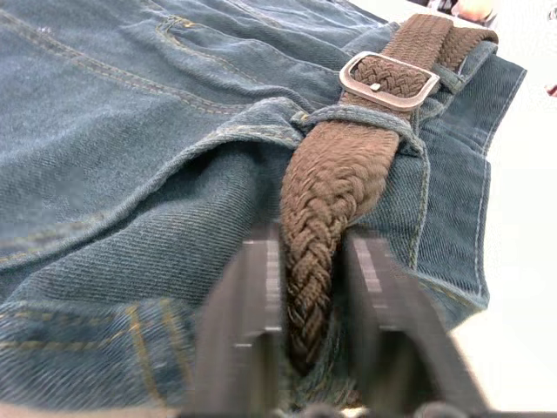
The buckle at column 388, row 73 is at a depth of 0.129 meters.
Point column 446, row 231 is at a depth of 0.122 meters.
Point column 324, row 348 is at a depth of 0.071 meters.
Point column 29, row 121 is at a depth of 0.129 meters.
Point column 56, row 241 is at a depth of 0.102 meters.
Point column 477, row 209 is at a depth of 0.133 meters.
